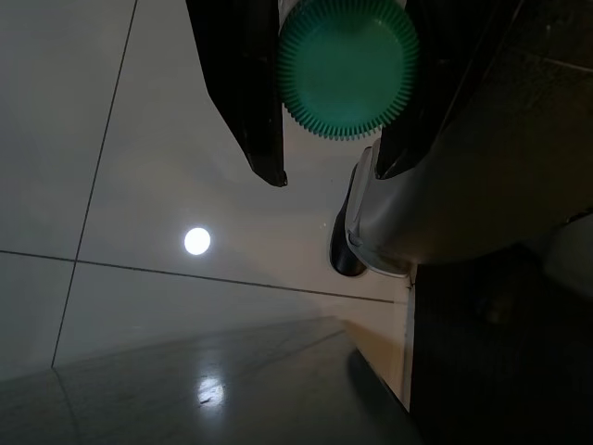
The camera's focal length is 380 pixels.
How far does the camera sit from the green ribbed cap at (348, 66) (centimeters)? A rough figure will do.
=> ~8 centimeters
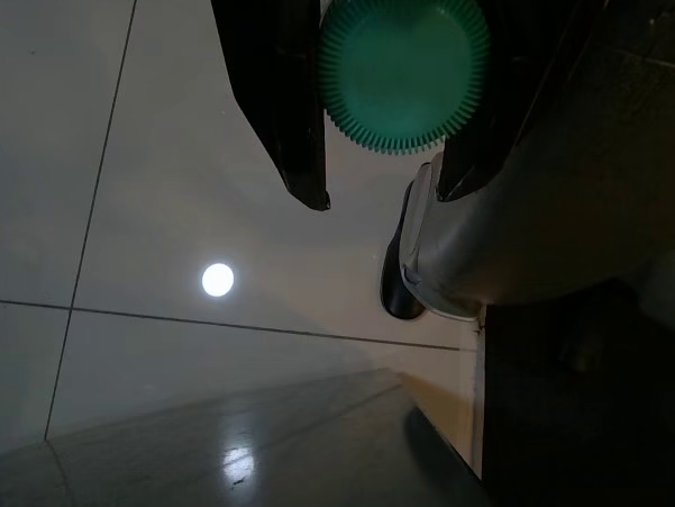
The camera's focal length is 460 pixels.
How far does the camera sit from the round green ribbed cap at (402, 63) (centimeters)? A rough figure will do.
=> ~8 centimeters
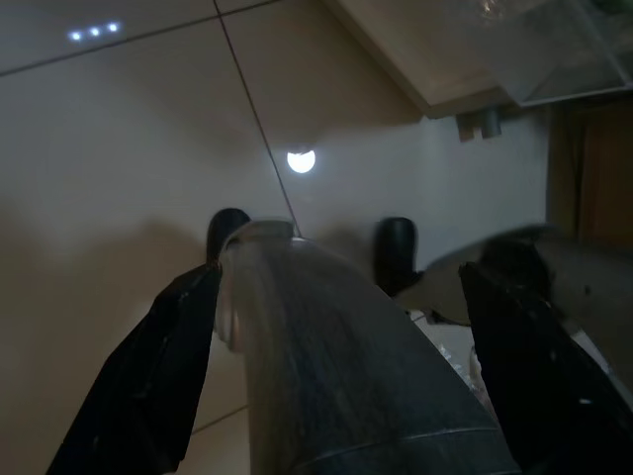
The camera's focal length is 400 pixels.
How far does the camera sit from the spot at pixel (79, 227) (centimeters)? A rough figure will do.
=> ~53 centimeters
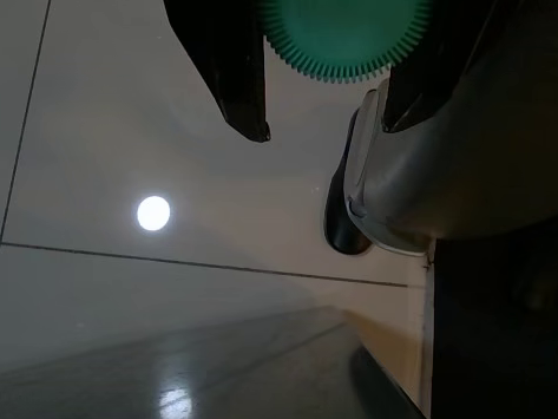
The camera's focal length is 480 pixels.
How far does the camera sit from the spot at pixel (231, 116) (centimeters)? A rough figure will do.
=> ~10 centimeters
